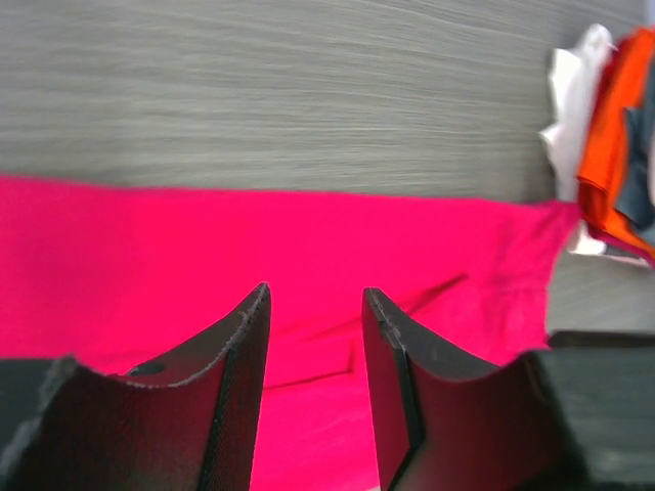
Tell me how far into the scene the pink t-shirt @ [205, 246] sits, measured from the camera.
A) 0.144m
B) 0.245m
B
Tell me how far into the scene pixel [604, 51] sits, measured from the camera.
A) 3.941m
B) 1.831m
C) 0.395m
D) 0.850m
C
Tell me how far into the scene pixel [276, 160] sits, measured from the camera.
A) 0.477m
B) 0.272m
B
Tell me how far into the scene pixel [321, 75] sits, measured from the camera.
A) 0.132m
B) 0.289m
B
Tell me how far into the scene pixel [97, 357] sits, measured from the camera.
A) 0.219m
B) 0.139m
A
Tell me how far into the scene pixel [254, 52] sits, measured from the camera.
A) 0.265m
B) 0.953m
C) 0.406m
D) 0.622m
A
